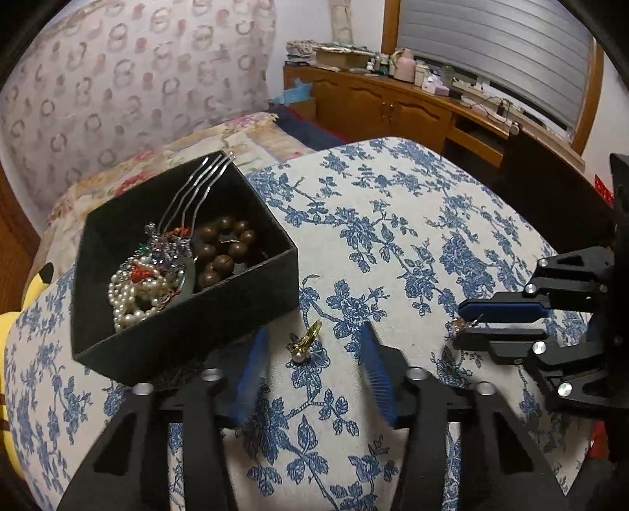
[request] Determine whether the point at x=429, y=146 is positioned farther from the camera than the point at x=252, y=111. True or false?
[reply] false
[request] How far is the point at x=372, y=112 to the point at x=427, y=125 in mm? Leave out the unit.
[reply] 387
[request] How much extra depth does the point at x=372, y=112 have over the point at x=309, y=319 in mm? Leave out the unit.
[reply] 1085
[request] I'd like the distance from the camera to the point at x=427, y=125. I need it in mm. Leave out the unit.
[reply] 1010
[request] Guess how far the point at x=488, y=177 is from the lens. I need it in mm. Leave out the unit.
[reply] 1073
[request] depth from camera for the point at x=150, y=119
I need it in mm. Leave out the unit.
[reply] 1233
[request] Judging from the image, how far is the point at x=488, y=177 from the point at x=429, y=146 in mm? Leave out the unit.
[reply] 419
